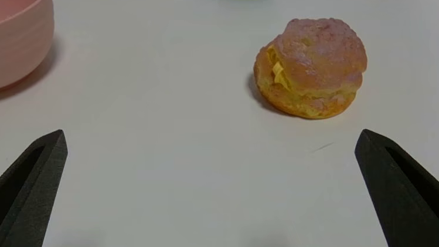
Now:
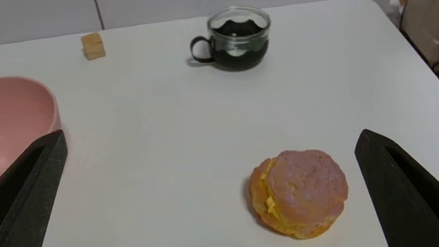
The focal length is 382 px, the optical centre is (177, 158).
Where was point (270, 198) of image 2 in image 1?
[277, 64]
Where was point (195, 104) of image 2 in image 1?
[200, 20]
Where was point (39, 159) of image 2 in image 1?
on the gripper
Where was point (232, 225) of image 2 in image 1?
[234, 110]
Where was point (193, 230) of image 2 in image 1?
[189, 114]
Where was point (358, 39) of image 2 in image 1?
out of view
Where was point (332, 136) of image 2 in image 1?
hidden
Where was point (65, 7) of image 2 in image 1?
out of view
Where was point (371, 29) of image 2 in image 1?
out of view
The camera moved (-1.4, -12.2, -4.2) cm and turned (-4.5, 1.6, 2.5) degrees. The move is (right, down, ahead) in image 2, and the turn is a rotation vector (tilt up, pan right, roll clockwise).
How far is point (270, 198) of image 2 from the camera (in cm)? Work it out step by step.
Same point in image 1: (277, 64)
Lens distortion: small
With the camera's turn undone = (277, 64) rotated by (4.5, -1.6, -2.5) degrees = (263, 28)
Shift in y = 28 - 198 = -170 px
Pixels from centre = 28 - 158 = -130 px
Depth = (focal length * move down - pixels from centre * move ahead) / shift = (382 * (-12.2) - (-130) * (-4.2)) / (-170) = (-4660.4 - 546) / (-170) = -5206.4 / (-170) = 30.6 cm
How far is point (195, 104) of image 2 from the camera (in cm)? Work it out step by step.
Same point in image 1: (200, 20)
Lens distortion: small
With the camera's turn undone = (200, 20) rotated by (4.5, -1.6, -2.5) degrees = (183, -15)
Shift in y = -15 - 104 = -119 px
Pixels from centre = -15 - 158 = -173 px
Depth = (focal length * move down - pixels from centre * move ahead) / shift = (382 * (-12.2) - (-173) * (-4.2)) / (-119) = (-4660.4 - 726.6) / (-119) = -5387 / (-119) = 45.3 cm
